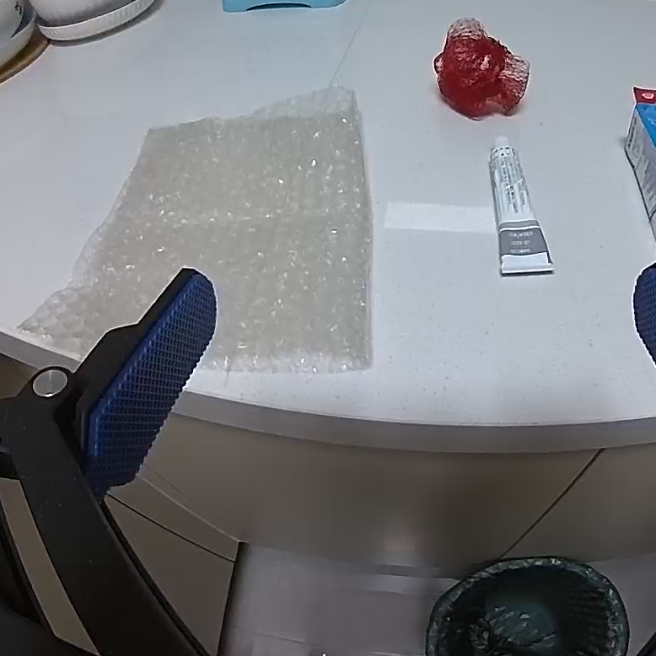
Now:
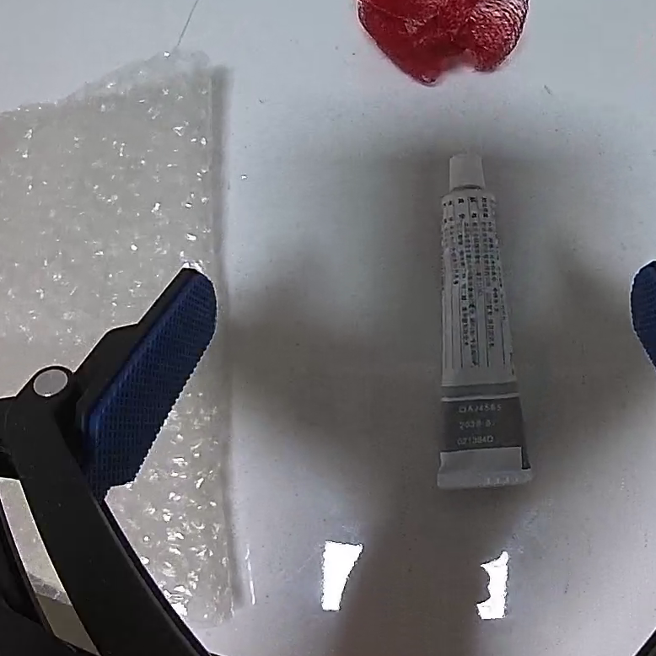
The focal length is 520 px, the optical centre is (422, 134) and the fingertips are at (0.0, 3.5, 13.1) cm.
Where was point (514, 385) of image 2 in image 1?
[537, 223]
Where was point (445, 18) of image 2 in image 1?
[487, 77]
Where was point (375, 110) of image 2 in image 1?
[449, 130]
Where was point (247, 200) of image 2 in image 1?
[377, 166]
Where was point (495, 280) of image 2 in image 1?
[522, 182]
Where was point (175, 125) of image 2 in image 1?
[336, 126]
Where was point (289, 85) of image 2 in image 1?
[397, 120]
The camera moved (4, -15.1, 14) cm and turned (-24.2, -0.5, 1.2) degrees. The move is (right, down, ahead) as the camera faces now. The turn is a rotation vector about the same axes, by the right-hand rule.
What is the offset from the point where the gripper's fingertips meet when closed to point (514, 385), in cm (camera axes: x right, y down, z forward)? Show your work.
Same point in image 1: (537, 223)
Lens distortion: significant, but it mostly cancels in the depth
Without the rotation = (537, 223) rotated by (24.2, 0.5, -1.2) degrees = (544, -3)
Disparity in y = -3 - 385 = -388 px
Pixels from centre = -3 - 134 = -137 px
Depth = (focal length × move down - pixels from centre × move ahead) / disparity = (520 × (-15.1) - (-137) × 14) / (-388) = (-7852 - (-1918)) / (-388) = -5934 / (-388) = 15.3 cm
Right of the camera ≈ 3.0 cm
Down from the camera ≈ 8.2 cm
From the fingertips = (right, down, depth) - fingertips = (3.0, 8.2, 15.3) - (0.0, 3.5, 13.1) = (3.0, 4.7, 2.2) cm
Between the fingers? no
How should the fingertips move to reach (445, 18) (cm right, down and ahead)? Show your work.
Same point in image 1: (487, 77)
Lens distortion: small
Without the rotation = (487, 77) rotated by (24.2, 0.5, -1.2) degrees = (498, -174)
Disparity in y = -174 - 18 = -192 px
Pixels from centre = -174 - 134 = -308 px
Depth = (focal length × move down - pixels from centre × move ahead) / disparity = (520 × (-15.1) - (-308) × 14) / (-192) = (-7852 - (-4312)) / (-192) = -3540 / (-192) = 18.4 cm
Right of the camera = (x - centre x) × depth / focal length = (445 - 422) × 18.4 / 520 = 0.8 cm
Down from the camera = (y - centre y) × depth / focal length = (18 - 134) × 18.4 / 520 = -4.1 cm
From the fingertips = (right, down, depth) - fingertips = (0.8, -4.1, 18.4) - (0.0, 3.5, 13.1) = (0.8, -7.6, 5.3) cm
Between the fingers? no
